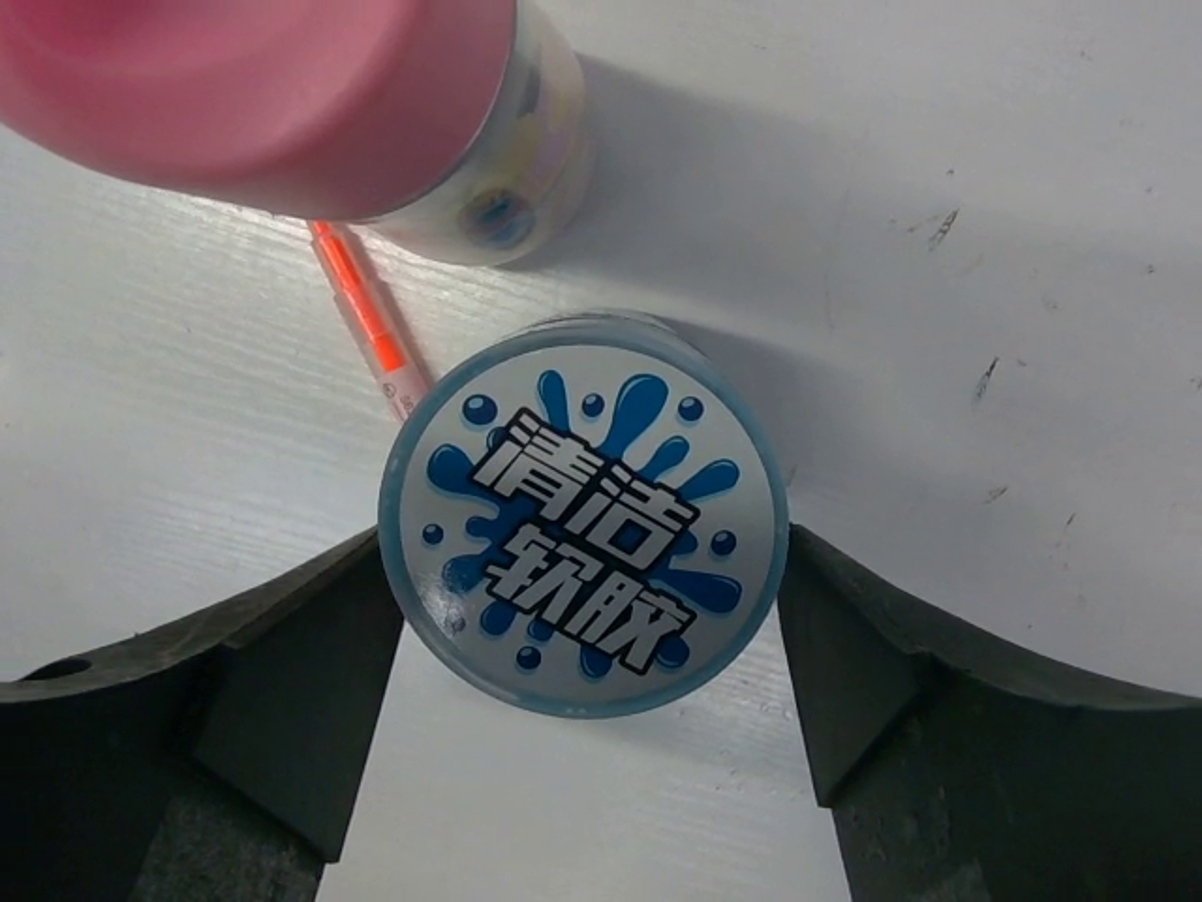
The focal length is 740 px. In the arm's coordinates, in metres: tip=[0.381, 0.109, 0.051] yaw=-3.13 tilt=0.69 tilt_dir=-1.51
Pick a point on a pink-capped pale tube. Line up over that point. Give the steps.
Pink-capped pale tube: pixel (284, 96)
Spot straight below the gripper: (588, 540)
Gap right in the picture ≈ -0.013 m
Gap up in the picture ≈ 0.060 m
Picture right, in the arm's axes = (cos(yaw), sin(yaw)) = (cos(-3.13), sin(-3.13)) = (-1.000, -0.012)
Picture up, in the arm's axes = (-sin(yaw), cos(yaw)) = (0.012, -1.000)
Move = gap right × picture right + gap up × picture up = -0.013 × (-1.000, -0.012) + 0.060 × (0.012, -1.000) = (0.014, -0.060) m
Goal = tip + move = (0.381, 0.109) + (0.014, -0.060) = (0.395, 0.049) m
Distance to move = √(0.014² + (-0.060)²) = 0.062 m
Lined up already (within 0.02 m)? 0.062 ≥ 0.02, so no
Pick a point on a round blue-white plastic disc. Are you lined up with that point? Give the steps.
Round blue-white plastic disc: pixel (585, 513)
Spot straight below the gripper: (588, 540)
Gap right in the picture ≈ 0.002 m
Gap up in the picture ≈ 0.015 m
Picture right, in the arm's axes = (cos(yaw), sin(yaw)) = (cos(-3.13), sin(-3.13)) = (-1.000, -0.012)
Picture up, in the arm's axes = (-sin(yaw), cos(yaw)) = (0.012, -1.000)
Move = gap right × picture right + gap up × picture up = 0.002 × (-1.000, -0.012) + 0.015 × (0.012, -1.000) = (-0.002, -0.015) m
Goal = tip + move = (0.381, 0.109) + (-0.002, -0.015) = (0.379, 0.094) m
Distance to move = √((-0.002)² + (-0.015)²) = 0.015 m
Lined up (within 0.02 m)? 0.015 < 0.02, so yes
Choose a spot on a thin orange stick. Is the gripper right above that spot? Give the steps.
Thin orange stick: pixel (359, 303)
Spot straight below the gripper: (588, 540)
Gap right in the picture ≈ -0.056 m
Gap up in the picture ≈ 0.047 m
Picture right, in the arm's axes = (cos(yaw), sin(yaw)) = (cos(-3.13), sin(-3.13)) = (-1.000, -0.012)
Picture up, in the arm's axes = (-sin(yaw), cos(yaw)) = (0.012, -1.000)
Move = gap right × picture right + gap up × picture up = -0.056 × (-1.000, -0.012) + 0.047 × (0.012, -1.000) = (0.057, -0.046) m
Goal = tip + move = (0.381, 0.109) + (0.057, -0.046) = (0.438, 0.063) m
Distance to move = √(0.057² + (-0.046)²) = 0.073 m
Lined up (within 0.02 m)? 0.073 ≥ 0.02, so no
